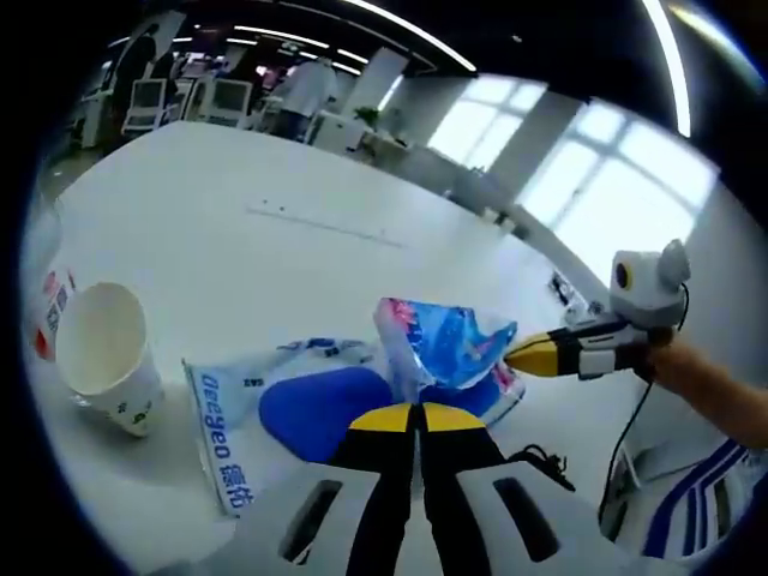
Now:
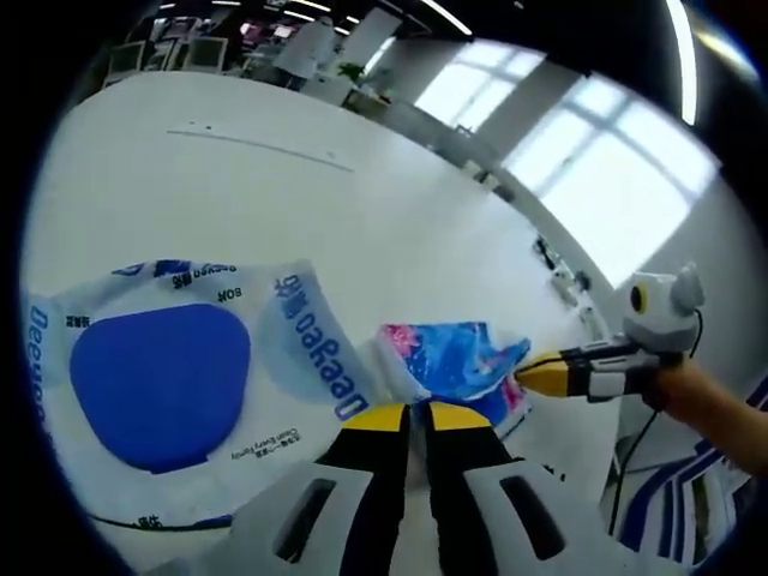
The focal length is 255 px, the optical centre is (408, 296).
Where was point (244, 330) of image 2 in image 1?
[380, 378]
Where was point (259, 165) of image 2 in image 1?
[338, 248]
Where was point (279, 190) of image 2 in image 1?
[360, 273]
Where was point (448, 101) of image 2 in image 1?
[459, 140]
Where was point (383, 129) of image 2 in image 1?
[409, 186]
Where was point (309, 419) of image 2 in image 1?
hidden
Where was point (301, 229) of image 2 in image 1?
hidden
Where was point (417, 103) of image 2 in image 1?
[430, 144]
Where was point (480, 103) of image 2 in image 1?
[490, 141]
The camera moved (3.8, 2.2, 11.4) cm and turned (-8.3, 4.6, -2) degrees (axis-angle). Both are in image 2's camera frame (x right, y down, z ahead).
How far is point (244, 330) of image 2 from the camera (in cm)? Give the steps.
Same point in image 1: (380, 378)
Lens distortion: too large to triangulate
Estimated depth ~ 10.7 cm
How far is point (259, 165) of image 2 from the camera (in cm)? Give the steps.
Same point in image 1: (338, 248)
Lens distortion: too large to triangulate
Estimated depth ~ 21.7 cm
